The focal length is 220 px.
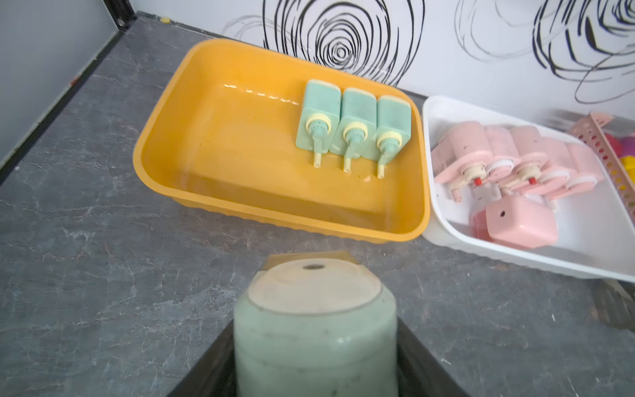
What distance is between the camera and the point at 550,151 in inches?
14.44

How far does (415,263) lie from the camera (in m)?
0.33

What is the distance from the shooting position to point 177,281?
0.854ft

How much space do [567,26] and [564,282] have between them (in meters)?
0.42

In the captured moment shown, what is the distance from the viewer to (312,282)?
0.242ft

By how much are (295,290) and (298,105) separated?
0.37m

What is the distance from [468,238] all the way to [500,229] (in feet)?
0.27

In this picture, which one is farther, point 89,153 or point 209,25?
point 209,25

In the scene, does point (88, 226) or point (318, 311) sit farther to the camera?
point (88, 226)

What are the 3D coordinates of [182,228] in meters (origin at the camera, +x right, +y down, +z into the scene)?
(-0.170, 0.034, 0.284)

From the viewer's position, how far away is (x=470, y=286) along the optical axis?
1.088ft

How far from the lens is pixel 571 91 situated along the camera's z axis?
0.48m

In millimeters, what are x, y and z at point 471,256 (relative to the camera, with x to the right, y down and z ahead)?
(250, 84, 353)

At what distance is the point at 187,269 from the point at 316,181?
203mm

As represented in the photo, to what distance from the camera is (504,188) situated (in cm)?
39.4

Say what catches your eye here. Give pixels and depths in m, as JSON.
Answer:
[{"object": "mint green sharpener", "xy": [315, 330], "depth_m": 0.060}]

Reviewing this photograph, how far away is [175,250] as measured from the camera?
27.2 centimetres

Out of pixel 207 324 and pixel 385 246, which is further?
pixel 385 246
